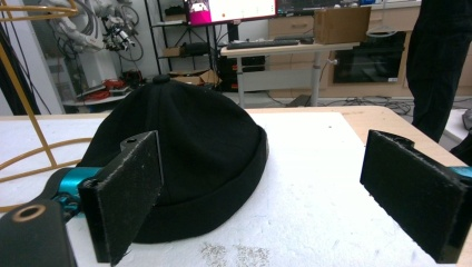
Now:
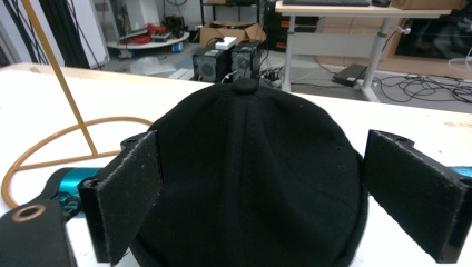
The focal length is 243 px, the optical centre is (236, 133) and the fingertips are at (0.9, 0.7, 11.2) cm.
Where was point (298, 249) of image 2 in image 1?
[204, 172]
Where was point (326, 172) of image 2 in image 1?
[230, 135]
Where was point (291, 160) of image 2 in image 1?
[200, 126]
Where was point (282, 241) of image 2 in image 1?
[192, 168]
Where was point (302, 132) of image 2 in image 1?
[210, 110]
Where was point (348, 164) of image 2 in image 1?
[250, 131]
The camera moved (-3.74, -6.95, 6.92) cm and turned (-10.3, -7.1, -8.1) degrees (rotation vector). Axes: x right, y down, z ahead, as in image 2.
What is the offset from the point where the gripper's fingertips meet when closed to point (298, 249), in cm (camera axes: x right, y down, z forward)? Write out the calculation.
In image 1: (204, 172)
Lens distortion: small
Corrected for the turn = (204, 172) rotated by (10.3, 7.1, 8.1) degrees = (232, 125)
Parallax in y = 125 - 249 = -124 px
Pixels from centre = 125 - 133 = -8 px
Depth = (focal length · move down - pixels from centre · move ahead) / parallax = (243 · (-6.95) - (-8) · 6.92) / (-124) = (-1688.85 - (-55.36)) / (-124) = -1633.49 / (-124) = 13.2 cm
Right of the camera = (x - centre x) · depth / focal length = (298 - 236) · 13.2 / 243 = 3.4 cm
Down from the camera = (y - centre y) · depth / focal length = (249 - 133) · 13.2 / 243 = 6.3 cm
Offset = (right, down, depth) - fingertips = (3.4, 6.3, 13.2) - (0.9, 0.7, 11.2) = (2.5, 5.6, 2.0) cm
Between the fingers? no
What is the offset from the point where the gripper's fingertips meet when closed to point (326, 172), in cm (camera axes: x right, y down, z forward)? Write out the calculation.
In image 1: (230, 135)
Lens distortion: small
Corrected for the turn = (230, 135) rotated by (10.3, 7.1, 8.1) degrees = (263, 92)
Parallax in y = 92 - 172 = -80 px
Pixels from centre = 92 - 133 = -41 px
Depth = (focal length · move down - pixels from centre · move ahead) / parallax = (243 · (-6.95) - (-41) · 6.92) / (-80) = (-1688.85 - (-283.72)) / (-80) = -1405.13 / (-80) = 17.6 cm
Right of the camera = (x - centre x) · depth / focal length = (326 - 236) · 17.6 / 243 = 6.5 cm
Down from the camera = (y - centre y) · depth / focal length = (172 - 133) · 17.6 / 243 = 2.8 cm
Offset = (right, down, depth) - fingertips = (6.5, 2.8, 17.6) - (0.9, 0.7, 11.2) = (5.6, 2.1, 6.4) cm
Between the fingers? no
